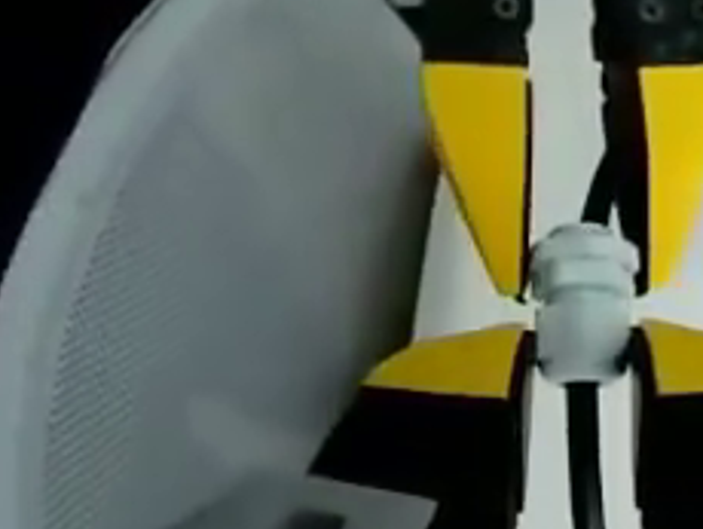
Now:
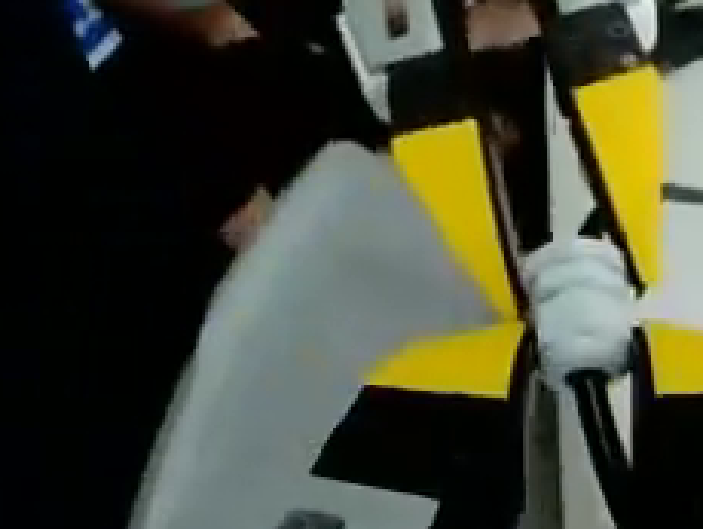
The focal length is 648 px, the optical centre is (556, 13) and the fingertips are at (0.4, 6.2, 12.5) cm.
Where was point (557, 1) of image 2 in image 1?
out of view
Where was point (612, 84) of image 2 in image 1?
[684, 72]
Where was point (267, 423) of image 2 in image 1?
[158, 188]
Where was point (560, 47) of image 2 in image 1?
[633, 2]
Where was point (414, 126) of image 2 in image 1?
[453, 58]
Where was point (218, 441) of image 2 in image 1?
[107, 203]
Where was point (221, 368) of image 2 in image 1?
[124, 116]
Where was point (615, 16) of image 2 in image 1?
out of view
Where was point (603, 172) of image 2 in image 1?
[649, 167]
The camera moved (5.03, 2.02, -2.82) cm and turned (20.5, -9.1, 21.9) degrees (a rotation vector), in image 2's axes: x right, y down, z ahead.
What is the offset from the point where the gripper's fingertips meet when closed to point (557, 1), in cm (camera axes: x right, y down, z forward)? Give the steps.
Same point in image 1: out of view, so can't triangulate
Depth by eye ≈ 16.1 cm
Right of the camera = (x − centre x) × depth / focal length = (557 − 556) × 16.1 / 648 = 0.0 cm
Down from the camera = (y − centre y) × depth / focal length = (1 − 13) × 16.1 / 648 = -0.3 cm
From the fingertips = (right, down, depth) − fingertips = (0.0, -0.3, 16.1) − (0.4, 6.2, 12.5) = (-0.4, -6.5, 3.6) cm
Between the fingers? no
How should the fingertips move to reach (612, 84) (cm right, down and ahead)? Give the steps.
Same point in image 1: (684, 72)
Lens distortion: small
With the camera's turn undone = (684, 72) rotated by (-20.5, 9.1, -21.9) degrees = (874, 244)
Disparity in x = 874 − 612 = 262 px
Pixels from centre = 874 − 556 = 318 px
Depth = (focal length × move right − pixels from centre × move ahead) / disparity = (648 × 5.03 − 318 × (-2.82)) / 262 = (3259.44 − (-896.76)) / 262 = 4156.2 / 262 = 15.9 cm
Right of the camera = (x − centre x) × depth / focal length = (612 − 556) × 15.9 / 648 = 1.4 cm
Down from the camera = (y − centre y) × depth / focal length = (84 − 13) × 15.9 / 648 = 1.7 cm
From the fingertips = (right, down, depth) − fingertips = (1.4, 1.7, 15.9) − (0.4, 6.2, 12.5) = (1.0, -4.5, 3.4) cm
Between the fingers? no
